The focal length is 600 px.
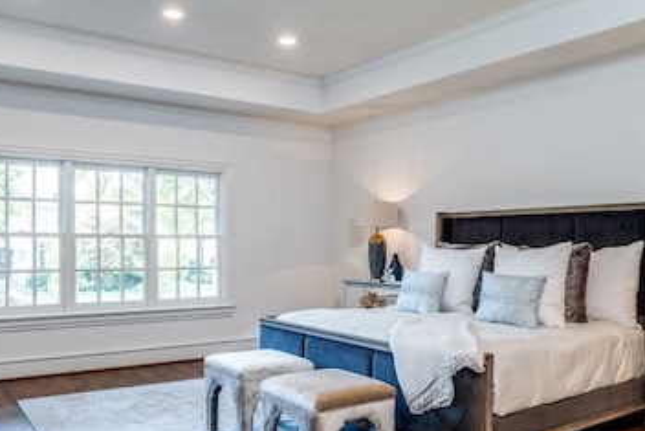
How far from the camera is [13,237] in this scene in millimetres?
5300

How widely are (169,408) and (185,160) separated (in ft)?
9.17

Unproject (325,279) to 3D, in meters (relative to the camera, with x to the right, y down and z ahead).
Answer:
(0.03, 0.78, 7.17)

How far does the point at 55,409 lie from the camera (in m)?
4.15

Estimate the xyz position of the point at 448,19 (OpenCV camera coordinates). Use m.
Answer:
(0.95, -1.49, 4.77)

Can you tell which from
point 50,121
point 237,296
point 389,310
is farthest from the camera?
point 237,296

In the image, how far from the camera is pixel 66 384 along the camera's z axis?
16.3 ft

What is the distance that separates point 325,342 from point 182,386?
1.76 metres

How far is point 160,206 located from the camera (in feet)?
20.2

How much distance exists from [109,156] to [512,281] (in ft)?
12.7

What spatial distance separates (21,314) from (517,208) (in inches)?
175

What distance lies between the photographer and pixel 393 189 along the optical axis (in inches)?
253

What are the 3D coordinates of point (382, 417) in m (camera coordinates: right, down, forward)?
(0.29, 1.00, 2.94)

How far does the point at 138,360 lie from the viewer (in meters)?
5.79

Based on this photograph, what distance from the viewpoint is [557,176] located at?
4912 millimetres

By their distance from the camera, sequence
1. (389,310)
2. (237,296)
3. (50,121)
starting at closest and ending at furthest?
(389,310) < (50,121) < (237,296)

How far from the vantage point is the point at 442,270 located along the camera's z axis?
468cm

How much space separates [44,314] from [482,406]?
4109mm

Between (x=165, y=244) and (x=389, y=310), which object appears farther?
(x=165, y=244)

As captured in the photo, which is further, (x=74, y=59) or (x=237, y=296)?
(x=237, y=296)

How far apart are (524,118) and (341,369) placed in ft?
9.41

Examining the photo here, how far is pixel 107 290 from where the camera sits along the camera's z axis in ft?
18.9
